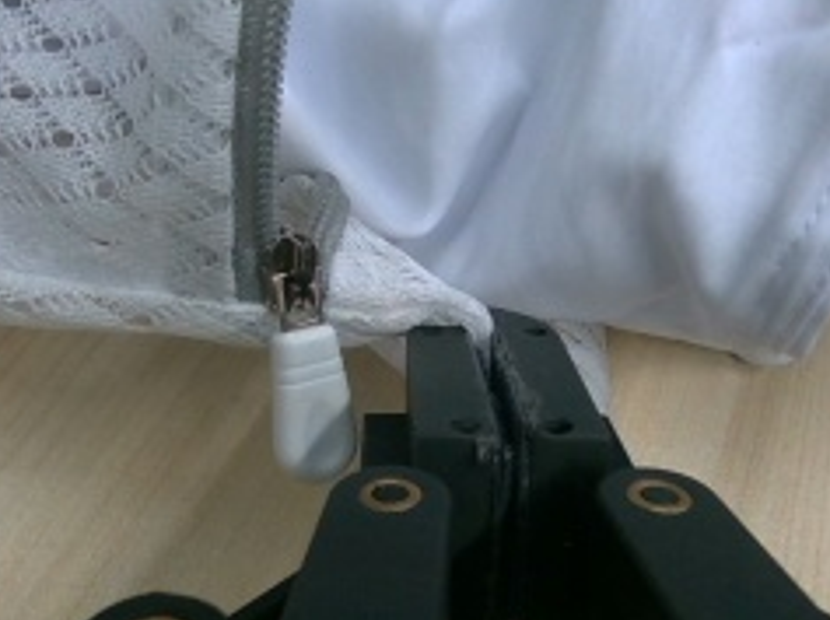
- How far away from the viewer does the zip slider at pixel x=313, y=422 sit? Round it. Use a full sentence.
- The camera sees the zip slider at pixel x=313, y=422 at a depth of 3 in.
